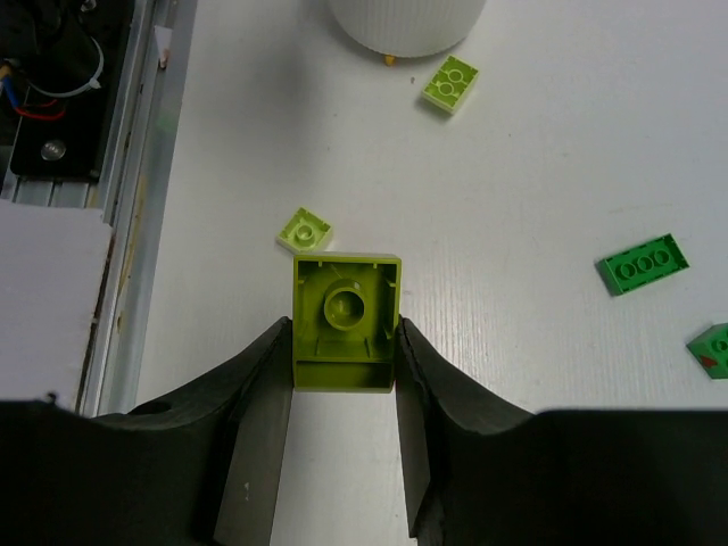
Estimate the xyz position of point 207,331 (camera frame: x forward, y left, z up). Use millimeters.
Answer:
(346, 122, -40)

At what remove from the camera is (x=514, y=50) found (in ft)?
1.377

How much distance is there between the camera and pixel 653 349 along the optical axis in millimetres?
351

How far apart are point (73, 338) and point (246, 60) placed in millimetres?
282

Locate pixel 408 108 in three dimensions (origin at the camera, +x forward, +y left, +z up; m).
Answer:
(0.401, -0.040, 0.154)

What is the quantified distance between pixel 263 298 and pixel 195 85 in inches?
8.31

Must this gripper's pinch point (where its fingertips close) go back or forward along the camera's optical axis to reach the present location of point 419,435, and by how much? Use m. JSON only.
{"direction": "back", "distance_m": 0.067}

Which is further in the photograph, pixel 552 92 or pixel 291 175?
pixel 552 92

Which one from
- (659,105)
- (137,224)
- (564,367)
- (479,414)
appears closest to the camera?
(479,414)

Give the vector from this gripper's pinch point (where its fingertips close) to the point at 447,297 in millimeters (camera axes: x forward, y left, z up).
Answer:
(208, -73, 2)

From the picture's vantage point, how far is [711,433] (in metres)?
0.032

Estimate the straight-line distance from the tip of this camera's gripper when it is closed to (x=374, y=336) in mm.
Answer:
14

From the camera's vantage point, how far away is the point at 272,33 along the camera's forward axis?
41.8cm

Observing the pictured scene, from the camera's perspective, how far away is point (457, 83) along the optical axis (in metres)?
0.384

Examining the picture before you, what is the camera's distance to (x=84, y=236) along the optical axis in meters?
0.358

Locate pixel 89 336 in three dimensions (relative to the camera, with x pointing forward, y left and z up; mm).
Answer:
(339, 211, -43)

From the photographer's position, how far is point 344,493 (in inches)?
12.56

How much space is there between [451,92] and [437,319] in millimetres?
194

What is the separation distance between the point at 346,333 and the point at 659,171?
385 millimetres

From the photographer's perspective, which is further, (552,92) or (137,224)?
(552,92)

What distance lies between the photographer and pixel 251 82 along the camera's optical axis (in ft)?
1.326

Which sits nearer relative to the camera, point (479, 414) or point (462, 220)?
point (479, 414)

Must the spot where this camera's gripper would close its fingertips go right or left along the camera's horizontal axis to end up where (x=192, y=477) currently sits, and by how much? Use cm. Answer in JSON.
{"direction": "left", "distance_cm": 1.6}

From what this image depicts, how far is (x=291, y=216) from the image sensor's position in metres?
0.372

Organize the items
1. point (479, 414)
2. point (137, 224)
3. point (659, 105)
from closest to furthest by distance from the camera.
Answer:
point (479, 414) → point (137, 224) → point (659, 105)

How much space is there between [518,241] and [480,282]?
0.049m

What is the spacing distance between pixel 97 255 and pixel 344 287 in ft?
1.008
